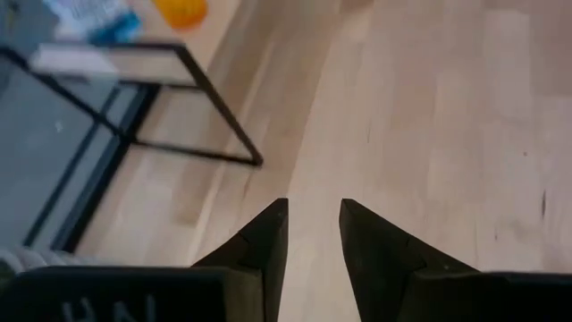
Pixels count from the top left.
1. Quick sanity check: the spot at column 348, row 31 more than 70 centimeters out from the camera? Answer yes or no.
No.
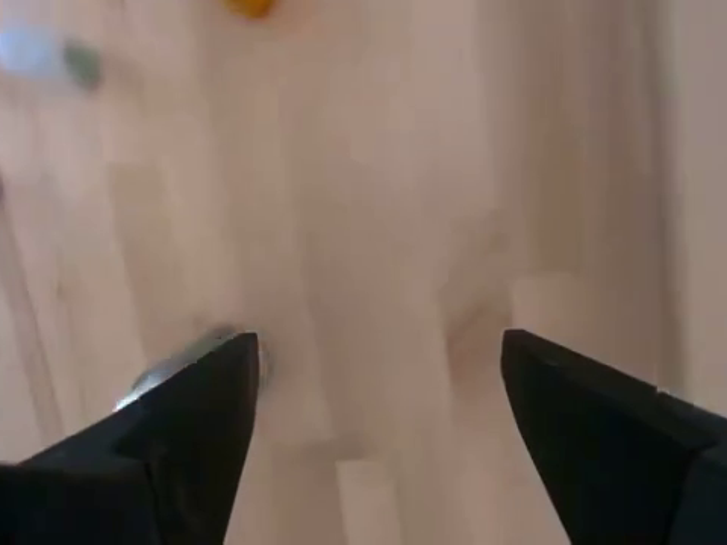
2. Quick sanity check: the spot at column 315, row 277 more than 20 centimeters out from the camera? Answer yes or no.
Yes.
